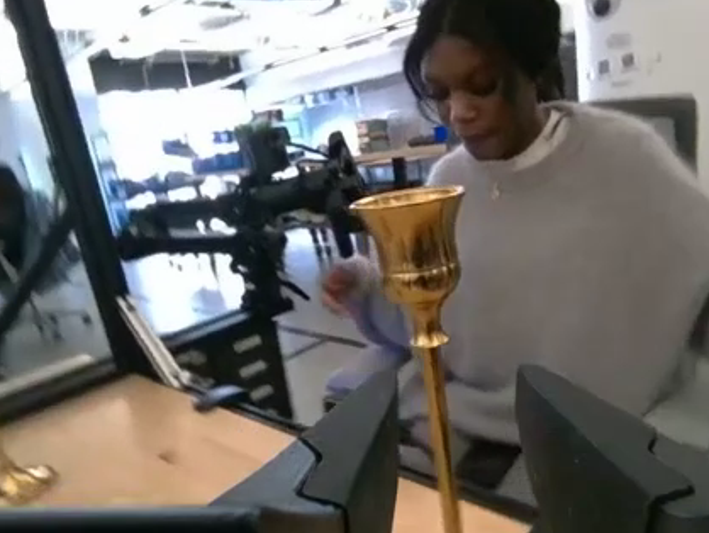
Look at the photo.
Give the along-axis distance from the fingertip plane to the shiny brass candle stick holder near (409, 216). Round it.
5 centimeters
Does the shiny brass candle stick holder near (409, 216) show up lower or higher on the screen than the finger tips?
Higher
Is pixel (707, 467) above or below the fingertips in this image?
Below
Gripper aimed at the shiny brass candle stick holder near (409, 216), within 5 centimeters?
Yes
